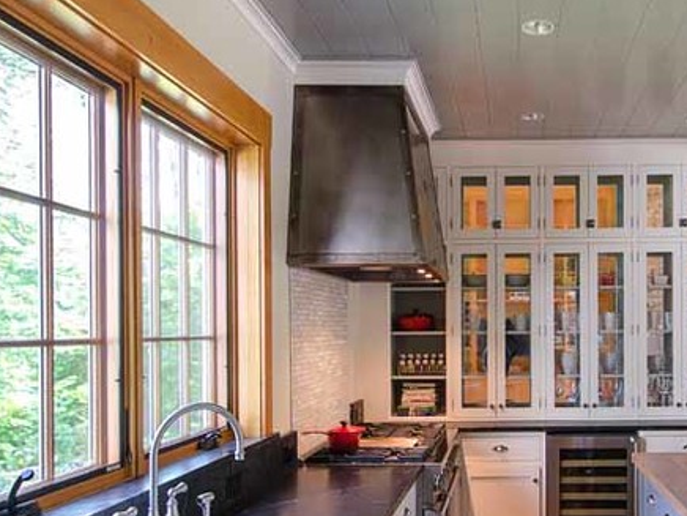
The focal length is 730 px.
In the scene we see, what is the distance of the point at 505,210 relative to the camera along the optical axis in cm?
468

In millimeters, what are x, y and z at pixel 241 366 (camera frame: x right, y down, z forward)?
(-399, 448, 2984)

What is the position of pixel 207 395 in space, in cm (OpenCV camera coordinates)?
(-51, 53, 281)

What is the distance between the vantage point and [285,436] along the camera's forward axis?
3.14 m

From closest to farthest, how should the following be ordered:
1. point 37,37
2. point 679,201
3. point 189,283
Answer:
point 37,37, point 189,283, point 679,201

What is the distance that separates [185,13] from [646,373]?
11.4 feet

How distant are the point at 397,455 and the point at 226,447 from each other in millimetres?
1001

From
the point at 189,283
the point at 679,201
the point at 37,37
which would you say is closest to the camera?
the point at 37,37

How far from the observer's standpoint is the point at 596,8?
111 inches

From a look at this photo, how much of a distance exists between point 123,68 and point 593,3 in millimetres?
1698

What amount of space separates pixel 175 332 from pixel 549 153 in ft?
9.69

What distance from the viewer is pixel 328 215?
3.37 meters

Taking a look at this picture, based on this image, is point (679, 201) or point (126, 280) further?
point (679, 201)

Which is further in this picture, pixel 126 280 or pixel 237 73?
pixel 237 73

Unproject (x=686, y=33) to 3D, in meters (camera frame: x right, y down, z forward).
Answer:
(1.43, -0.92, 3.02)

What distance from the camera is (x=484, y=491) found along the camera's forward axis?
165 inches

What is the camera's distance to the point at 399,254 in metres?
3.28

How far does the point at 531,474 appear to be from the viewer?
4.19 metres

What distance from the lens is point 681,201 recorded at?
4523mm

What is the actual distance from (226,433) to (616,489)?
262 centimetres

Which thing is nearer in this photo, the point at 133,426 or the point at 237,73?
the point at 133,426

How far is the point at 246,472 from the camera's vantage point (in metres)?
2.61

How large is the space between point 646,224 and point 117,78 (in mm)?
3473
